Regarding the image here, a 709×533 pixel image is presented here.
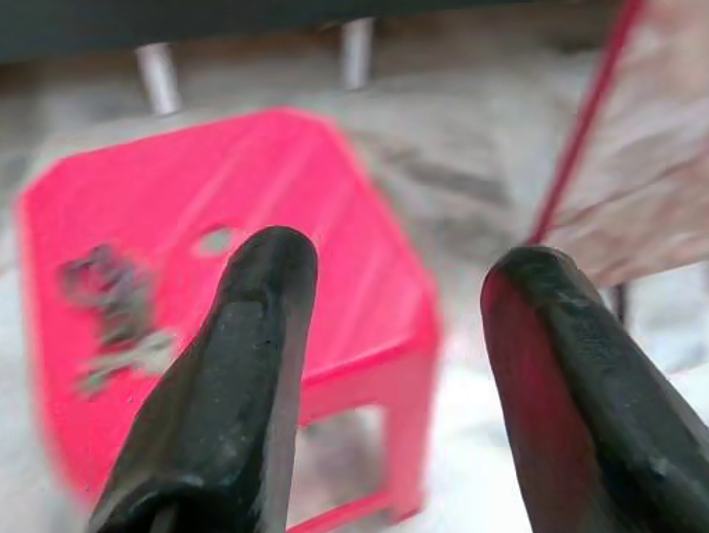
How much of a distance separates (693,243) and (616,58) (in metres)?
0.367

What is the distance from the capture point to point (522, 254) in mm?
93

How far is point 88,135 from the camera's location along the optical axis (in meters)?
1.015

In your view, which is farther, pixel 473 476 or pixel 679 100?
pixel 473 476

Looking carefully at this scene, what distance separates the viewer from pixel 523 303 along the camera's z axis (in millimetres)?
84

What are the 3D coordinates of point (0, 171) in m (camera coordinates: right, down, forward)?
(-0.592, -0.159, 0.932)

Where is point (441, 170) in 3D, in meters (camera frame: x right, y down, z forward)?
(0.155, -0.171, 0.989)

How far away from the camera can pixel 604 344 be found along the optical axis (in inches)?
2.66

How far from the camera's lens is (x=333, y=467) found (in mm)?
714

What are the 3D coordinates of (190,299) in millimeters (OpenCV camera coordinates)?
(-102, 20, 351)

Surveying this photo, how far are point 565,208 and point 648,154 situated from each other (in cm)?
8.5

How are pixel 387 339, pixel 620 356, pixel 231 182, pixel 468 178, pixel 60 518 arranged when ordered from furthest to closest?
pixel 468 178
pixel 60 518
pixel 231 182
pixel 387 339
pixel 620 356

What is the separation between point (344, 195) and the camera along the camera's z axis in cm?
40.9

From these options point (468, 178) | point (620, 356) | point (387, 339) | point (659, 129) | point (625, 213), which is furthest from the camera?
point (468, 178)

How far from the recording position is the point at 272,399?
0.200 feet

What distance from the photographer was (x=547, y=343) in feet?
0.239

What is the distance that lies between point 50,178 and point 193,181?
10.9 cm

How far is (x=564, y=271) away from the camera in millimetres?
85

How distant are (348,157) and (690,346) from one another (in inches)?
26.43

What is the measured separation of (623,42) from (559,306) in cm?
38.2

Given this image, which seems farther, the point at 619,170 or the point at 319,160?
the point at 619,170

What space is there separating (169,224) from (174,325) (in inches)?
3.24

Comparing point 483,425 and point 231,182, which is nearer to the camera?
point 231,182
